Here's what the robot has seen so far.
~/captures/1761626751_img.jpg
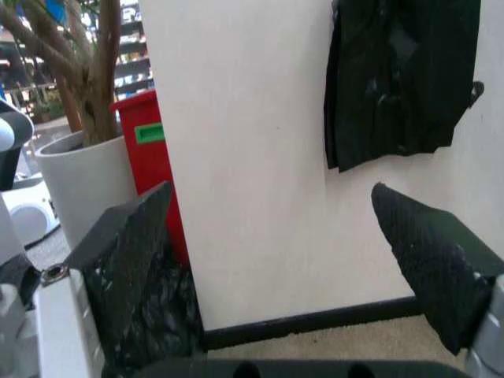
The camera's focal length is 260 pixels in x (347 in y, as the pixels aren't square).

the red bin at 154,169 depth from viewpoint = 0.778 m
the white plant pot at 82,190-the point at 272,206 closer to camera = the point at 272,206
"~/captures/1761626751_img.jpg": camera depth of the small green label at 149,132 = 0.752 m
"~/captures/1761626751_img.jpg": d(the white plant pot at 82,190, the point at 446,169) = 1.064 m
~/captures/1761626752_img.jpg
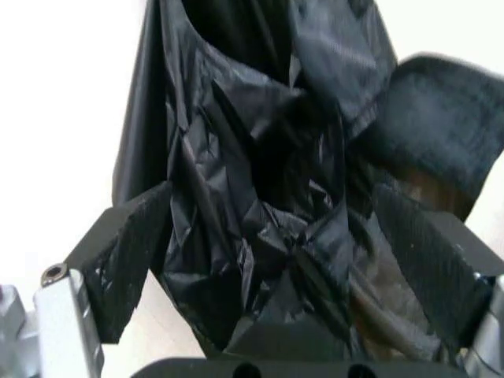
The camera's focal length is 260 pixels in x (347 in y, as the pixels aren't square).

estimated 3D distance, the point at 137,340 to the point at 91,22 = 0.256 m
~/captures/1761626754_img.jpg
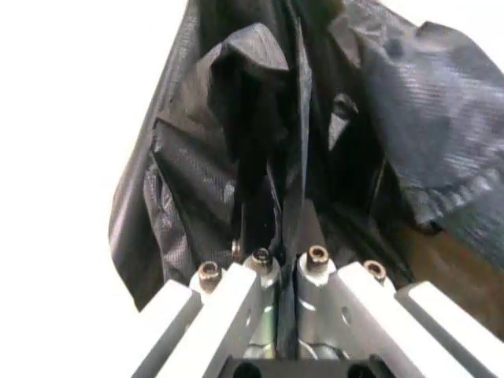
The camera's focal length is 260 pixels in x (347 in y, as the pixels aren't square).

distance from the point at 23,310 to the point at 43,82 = 0.174 m
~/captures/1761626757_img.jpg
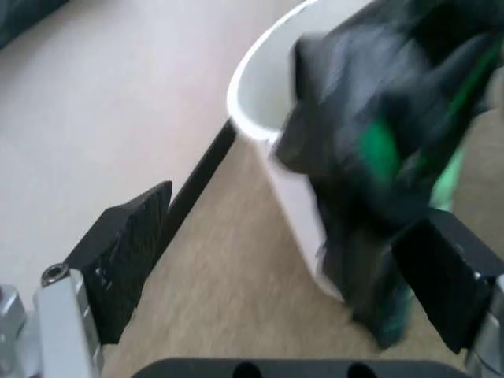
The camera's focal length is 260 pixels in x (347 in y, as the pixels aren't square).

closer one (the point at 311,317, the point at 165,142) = the point at 311,317
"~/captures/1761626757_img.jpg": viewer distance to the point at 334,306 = 0.395 m
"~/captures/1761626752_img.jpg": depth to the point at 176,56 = 0.173 m
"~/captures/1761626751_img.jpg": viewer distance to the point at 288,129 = 0.615 m
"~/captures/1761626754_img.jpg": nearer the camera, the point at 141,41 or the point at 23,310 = the point at 141,41
